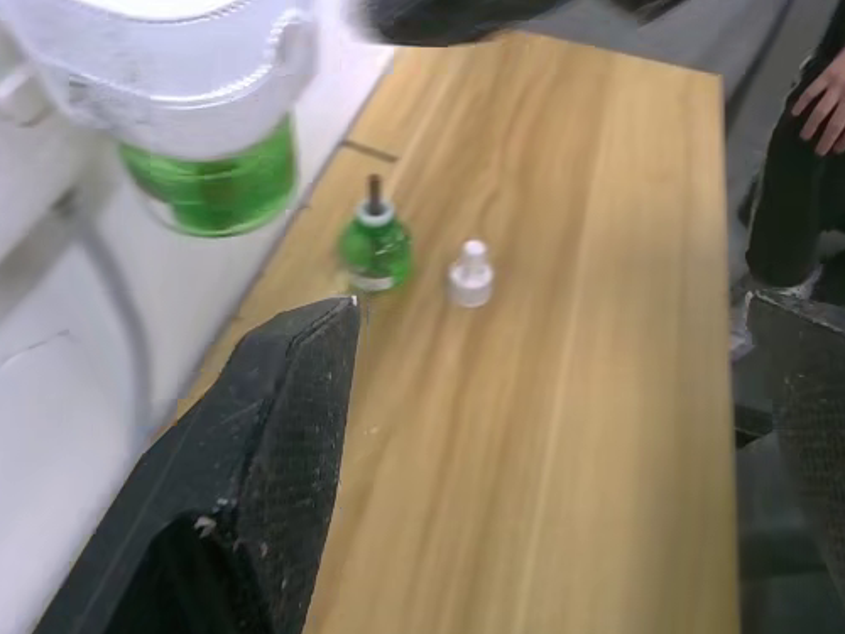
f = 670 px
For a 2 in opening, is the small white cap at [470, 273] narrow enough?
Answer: yes
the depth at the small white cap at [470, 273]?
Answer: ~15.4 in
